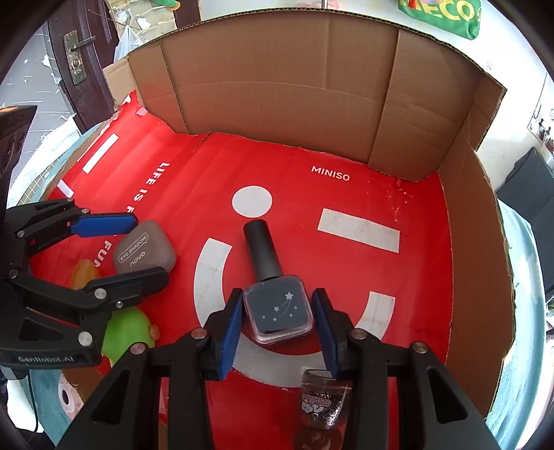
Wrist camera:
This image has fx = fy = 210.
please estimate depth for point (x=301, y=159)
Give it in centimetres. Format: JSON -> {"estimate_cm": 18.8}
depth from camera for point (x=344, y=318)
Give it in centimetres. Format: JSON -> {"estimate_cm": 8.9}
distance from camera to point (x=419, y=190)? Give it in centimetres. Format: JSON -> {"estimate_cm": 16.2}
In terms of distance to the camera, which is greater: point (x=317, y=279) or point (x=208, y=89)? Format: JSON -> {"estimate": "point (x=208, y=89)"}
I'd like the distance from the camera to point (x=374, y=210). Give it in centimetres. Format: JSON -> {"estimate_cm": 15.9}
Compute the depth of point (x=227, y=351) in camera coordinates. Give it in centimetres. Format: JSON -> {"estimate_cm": 7.5}
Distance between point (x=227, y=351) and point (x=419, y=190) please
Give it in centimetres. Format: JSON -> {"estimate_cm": 19.7}
